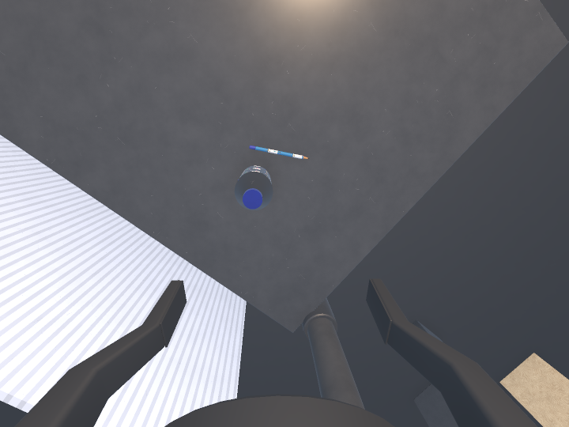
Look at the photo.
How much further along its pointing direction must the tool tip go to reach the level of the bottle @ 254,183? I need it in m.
Roughly 0.303 meters.

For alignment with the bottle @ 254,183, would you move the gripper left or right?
Left.

